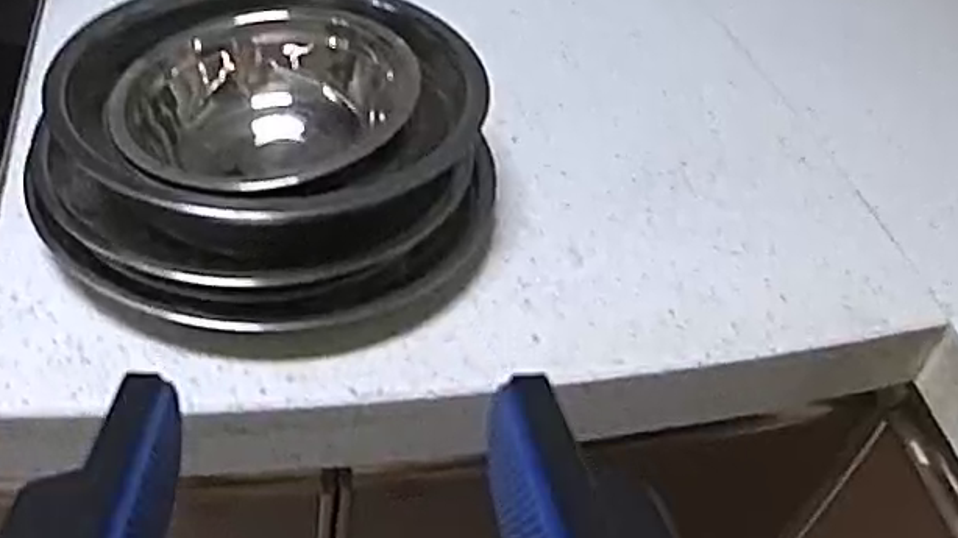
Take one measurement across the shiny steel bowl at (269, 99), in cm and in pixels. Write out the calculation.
Physical size ≈ 12.9 cm
Opposite edges: (108, 98), (417, 98)
Size in the image = 417 - 108 = 309 px
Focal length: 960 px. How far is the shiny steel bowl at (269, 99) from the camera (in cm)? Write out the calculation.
Depth = focal length · physical size / size in the image = 960 · 12.9 / 309 = 40.1 cm
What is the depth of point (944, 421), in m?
0.39
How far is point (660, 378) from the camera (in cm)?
36.9
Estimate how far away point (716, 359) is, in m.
0.37
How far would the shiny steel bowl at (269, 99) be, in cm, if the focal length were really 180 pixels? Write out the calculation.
Depth = focal length · physical size / size in the image = 180 · 12.9 / 309 = 7.5 cm
